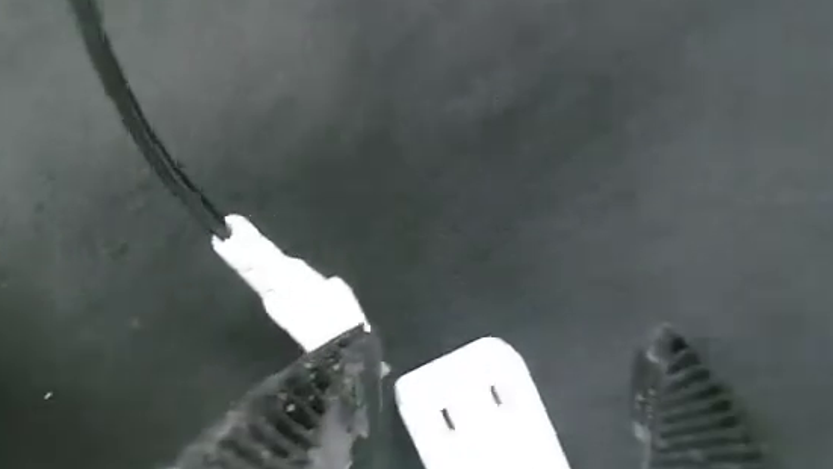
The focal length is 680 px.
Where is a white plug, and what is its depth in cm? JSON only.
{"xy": [292, 288], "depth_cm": 16.0}
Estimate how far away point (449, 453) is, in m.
0.167
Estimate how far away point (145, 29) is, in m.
0.169
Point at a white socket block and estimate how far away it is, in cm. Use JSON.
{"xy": [490, 456], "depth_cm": 16.8}
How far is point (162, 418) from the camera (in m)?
0.166
